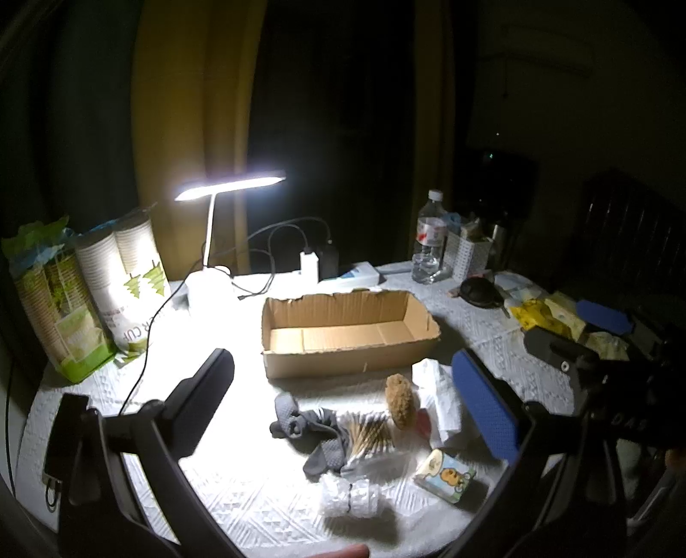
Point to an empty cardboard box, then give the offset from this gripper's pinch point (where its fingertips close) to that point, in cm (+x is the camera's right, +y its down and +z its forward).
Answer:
[343,307], offset (0.5, 1.9, 33.2)

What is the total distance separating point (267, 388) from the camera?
0.346m

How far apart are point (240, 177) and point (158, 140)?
1.053 feet

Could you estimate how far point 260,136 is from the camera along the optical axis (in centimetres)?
62.3

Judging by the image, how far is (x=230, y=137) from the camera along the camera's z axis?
1.680 feet

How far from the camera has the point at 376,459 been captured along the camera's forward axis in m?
0.242

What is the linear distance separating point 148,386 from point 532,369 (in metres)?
0.662

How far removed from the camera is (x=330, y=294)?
446 millimetres

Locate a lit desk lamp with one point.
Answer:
(227, 187)

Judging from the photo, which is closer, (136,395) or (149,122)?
(136,395)

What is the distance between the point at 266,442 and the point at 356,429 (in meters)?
0.115

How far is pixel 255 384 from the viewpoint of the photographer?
1.143ft

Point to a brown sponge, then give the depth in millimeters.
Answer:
[399, 401], 272 millimeters

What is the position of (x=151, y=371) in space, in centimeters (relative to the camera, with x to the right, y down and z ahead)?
(-30.7, 15.3, 32.3)

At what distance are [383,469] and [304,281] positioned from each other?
40.1 centimetres

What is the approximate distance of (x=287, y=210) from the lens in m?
0.761

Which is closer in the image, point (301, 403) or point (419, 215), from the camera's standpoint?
point (301, 403)

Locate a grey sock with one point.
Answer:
(317, 434)

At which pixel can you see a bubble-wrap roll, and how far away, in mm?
(352, 498), 191 mm

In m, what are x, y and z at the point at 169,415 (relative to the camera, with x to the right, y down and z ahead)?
(-0.053, 0.043, 0.060)

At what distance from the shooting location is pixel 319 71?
623 mm

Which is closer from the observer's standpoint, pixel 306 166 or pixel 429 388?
pixel 429 388

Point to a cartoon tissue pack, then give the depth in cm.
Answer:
(446, 474), 21.5 cm
